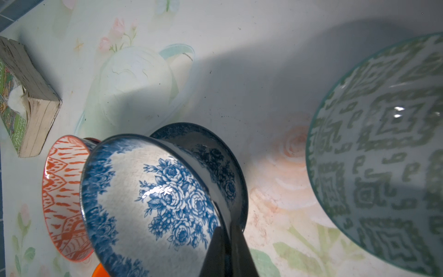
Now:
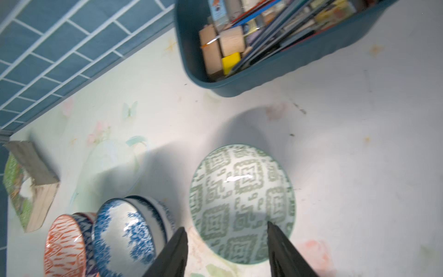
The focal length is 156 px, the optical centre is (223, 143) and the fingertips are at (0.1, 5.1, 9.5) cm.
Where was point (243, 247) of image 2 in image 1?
[396, 238]
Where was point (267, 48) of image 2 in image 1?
out of view
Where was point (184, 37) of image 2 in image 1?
out of view
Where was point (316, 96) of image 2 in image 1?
out of view
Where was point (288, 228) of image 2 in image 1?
out of view
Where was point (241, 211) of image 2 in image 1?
[365, 178]
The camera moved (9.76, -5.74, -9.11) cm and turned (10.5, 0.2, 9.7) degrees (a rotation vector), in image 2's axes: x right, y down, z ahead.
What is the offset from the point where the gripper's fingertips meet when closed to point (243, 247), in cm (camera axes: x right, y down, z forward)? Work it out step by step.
In image 1: (396, 238)
Lens distortion: small
Corrected for the turn = (396, 238) rotated by (-10.5, -0.2, -9.7) degrees = (434, 245)
Shift in x = 434 - 243 = 191 px
Pixels from centre = 434 - 223 = 211 px
Depth = (focal length * move right - pixels from centre * move ahead) / shift = (156 * 9.76 - 211 * (-9.11)) / 191 = (1522.56 - (-1922.21)) / 191 = 3444.77 / 191 = 18.0 cm
Right of the camera ~ 2.2 cm
Down from the camera ~ 11.2 cm
Offset = (right, down, depth) - fingertips = (2.2, 11.2, 18.0) - (0.1, 5.1, 9.5) = (2.1, 6.1, 8.5) cm
Between the fingers? no
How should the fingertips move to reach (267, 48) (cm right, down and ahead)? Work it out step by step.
In image 1: out of view, so can't triangulate
Estimated depth ~ 20.8 cm
Right of the camera ~ 5.8 cm
Down from the camera ~ -11.9 cm
Offset = (right, down, depth) - fingertips = (5.8, -11.9, 20.8) - (0.1, 5.1, 9.5) = (5.7, -17.0, 11.3) cm
Between the fingers? no
